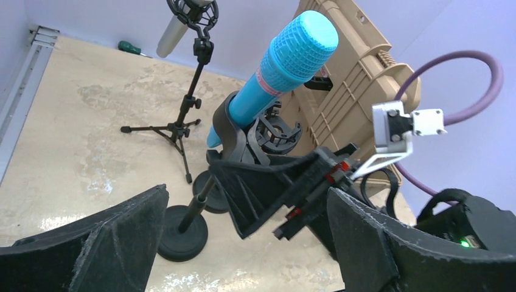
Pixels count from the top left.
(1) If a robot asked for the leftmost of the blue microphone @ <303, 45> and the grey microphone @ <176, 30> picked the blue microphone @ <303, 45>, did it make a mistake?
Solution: yes
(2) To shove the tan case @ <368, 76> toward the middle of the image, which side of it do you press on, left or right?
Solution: right
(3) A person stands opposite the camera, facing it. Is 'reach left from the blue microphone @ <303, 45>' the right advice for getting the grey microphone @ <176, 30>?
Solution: no
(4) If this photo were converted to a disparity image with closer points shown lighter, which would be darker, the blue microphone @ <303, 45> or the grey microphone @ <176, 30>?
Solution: the grey microphone
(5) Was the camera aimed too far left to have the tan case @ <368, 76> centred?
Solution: yes
